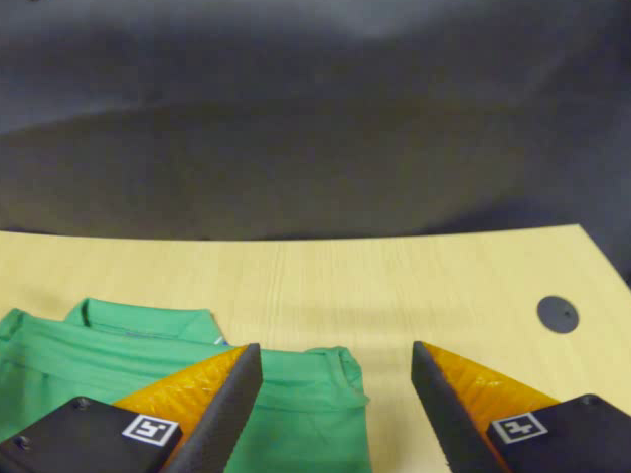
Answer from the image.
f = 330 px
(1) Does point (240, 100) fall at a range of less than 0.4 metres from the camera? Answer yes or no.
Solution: yes
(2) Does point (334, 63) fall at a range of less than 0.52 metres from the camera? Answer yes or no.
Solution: yes
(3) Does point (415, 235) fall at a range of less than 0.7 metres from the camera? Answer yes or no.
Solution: yes
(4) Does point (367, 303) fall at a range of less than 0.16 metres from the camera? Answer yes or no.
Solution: no
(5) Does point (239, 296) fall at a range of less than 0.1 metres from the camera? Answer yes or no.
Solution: no
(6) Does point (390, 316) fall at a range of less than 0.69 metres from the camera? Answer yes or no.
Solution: yes
